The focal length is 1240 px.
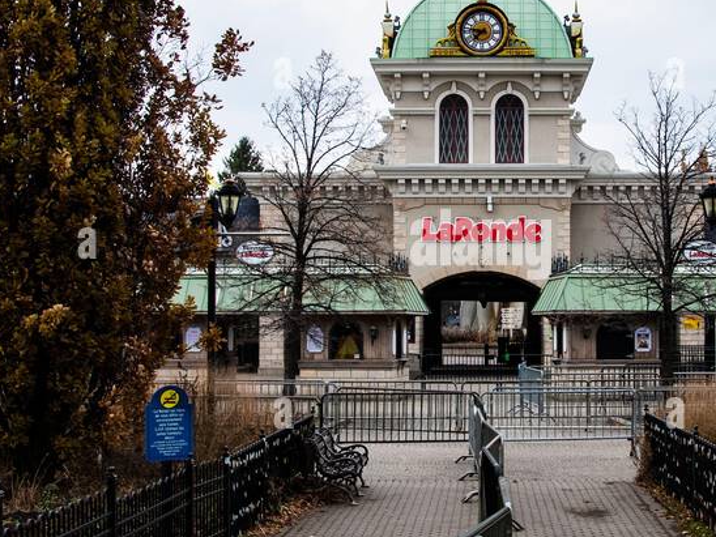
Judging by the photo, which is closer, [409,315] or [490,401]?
[490,401]

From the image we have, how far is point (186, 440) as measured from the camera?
13.8 metres

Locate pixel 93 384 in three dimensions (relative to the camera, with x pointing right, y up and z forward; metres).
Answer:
(-3.16, -1.41, 15.25)

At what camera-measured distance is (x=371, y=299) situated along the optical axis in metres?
45.4

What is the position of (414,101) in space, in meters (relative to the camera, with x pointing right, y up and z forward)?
(2.29, 6.62, 49.27)

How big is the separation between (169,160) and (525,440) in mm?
13634

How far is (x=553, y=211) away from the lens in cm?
4816

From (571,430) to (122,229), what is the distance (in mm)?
16150

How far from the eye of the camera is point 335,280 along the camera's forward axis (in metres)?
42.6

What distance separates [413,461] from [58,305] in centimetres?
1066

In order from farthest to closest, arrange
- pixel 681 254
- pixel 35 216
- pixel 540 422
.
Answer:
pixel 681 254, pixel 540 422, pixel 35 216

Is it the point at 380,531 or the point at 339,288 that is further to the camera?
the point at 339,288

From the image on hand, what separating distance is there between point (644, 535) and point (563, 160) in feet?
115

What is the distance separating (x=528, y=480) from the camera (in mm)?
20175

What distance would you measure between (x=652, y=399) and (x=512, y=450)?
474 centimetres

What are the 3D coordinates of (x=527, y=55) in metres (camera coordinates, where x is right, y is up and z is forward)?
(6.64, 8.34, 48.30)

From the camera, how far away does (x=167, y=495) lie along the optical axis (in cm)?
1128

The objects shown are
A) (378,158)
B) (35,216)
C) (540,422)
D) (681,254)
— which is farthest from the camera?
(378,158)

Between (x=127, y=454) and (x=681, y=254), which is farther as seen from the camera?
(x=681, y=254)

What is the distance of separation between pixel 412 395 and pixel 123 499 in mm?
17729

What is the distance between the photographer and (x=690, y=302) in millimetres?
42840

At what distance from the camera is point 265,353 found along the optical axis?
48.0 meters

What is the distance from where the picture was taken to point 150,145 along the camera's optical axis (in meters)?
15.4
